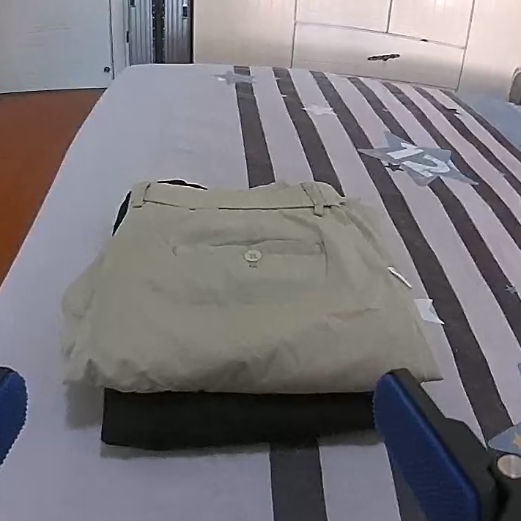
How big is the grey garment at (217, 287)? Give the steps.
True size ≈ 29.0 cm
Edges: (69, 287), (407, 287)
Size in the image = 407 − 69 = 338 px
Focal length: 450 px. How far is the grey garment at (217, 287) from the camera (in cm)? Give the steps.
Depth = focal length × true size ÷ size in the image = 450 × 29.0 ÷ 338 = 38.6 cm
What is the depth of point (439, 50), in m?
1.549
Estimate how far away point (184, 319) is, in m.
0.326
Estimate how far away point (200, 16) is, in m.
1.530
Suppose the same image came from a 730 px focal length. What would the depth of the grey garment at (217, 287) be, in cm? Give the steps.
Depth = focal length × true size ÷ size in the image = 730 × 29.0 ÷ 338 = 62.6 cm
